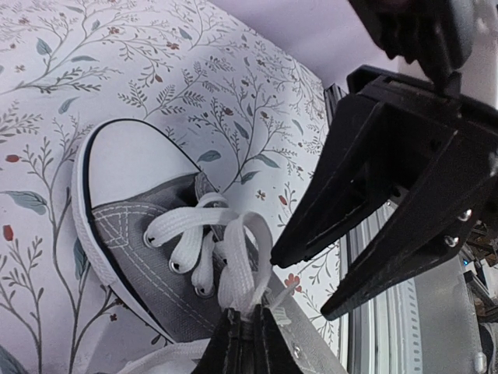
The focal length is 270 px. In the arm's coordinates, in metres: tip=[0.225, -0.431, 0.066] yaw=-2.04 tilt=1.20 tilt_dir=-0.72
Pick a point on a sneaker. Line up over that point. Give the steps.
Sneaker: pixel (152, 218)
Where the gripper would land: (247, 318)
Gap right in the image ≈ -0.040 m
Gap up in the image ≈ 0.040 m
Image right, in the arm's axes = (cos(yaw), sin(yaw)) = (cos(-2.04), sin(-2.04)) = (-0.452, -0.892)
Image up, in the arm's axes = (-sin(yaw), cos(yaw)) = (0.892, -0.452)
Move = gap right × image right + gap up × image up = -0.040 × (-0.452, -0.892) + 0.040 × (0.892, -0.452) = (0.054, 0.018) m
Goal = tip + move = (0.225, -0.431) + (0.054, 0.018) = (0.279, -0.413) m
Distance to move = √(0.054² + 0.018²) = 0.057 m
Lined up already (within 0.02 m)? 0.057 ≥ 0.02, so no
